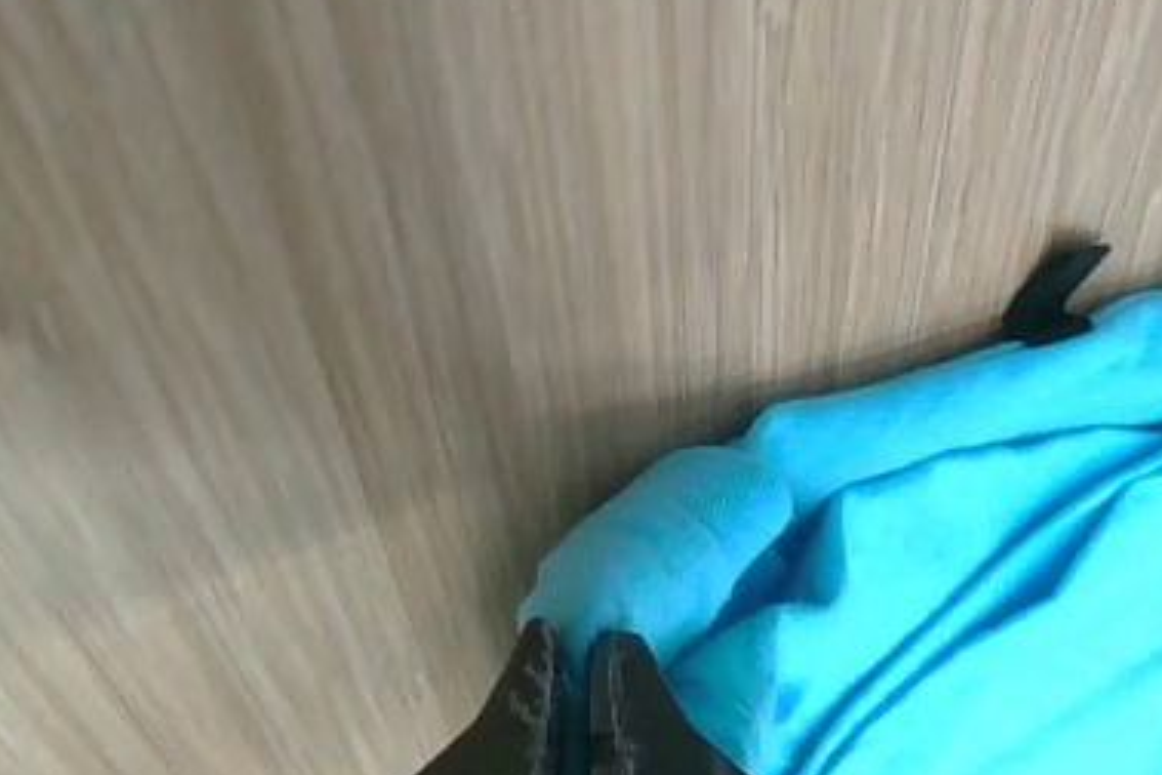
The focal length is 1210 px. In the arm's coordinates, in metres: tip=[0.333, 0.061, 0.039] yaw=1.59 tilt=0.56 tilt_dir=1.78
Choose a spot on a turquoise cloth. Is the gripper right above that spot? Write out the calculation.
Turquoise cloth: pixel (972, 592)
Where the gripper would land: (472, 509)
Error right in the picture ≈ 0.107 m
Error up in the picture ≈ -0.071 m
Picture right, in the arm's axes = (cos(yaw), sin(yaw)) = (cos(1.59), sin(1.59)) = (-0.019, 1.000)
Picture up, in the arm's axes = (-sin(yaw), cos(yaw)) = (-1.000, -0.019)
Move = error right · picture right + error up · picture up = 0.107 · (-0.019, 1.000) + (-0.071) · (-1.000, -0.019) = (0.069, 0.108) m
Goal = tip + move = (0.333, 0.061) + (0.069, 0.108) = (0.402, 0.169) m
Length of the move = √(0.069² + 0.108²) = 0.128 m
Lined up (within 0.02 m)? 0.128 ≥ 0.02, so no
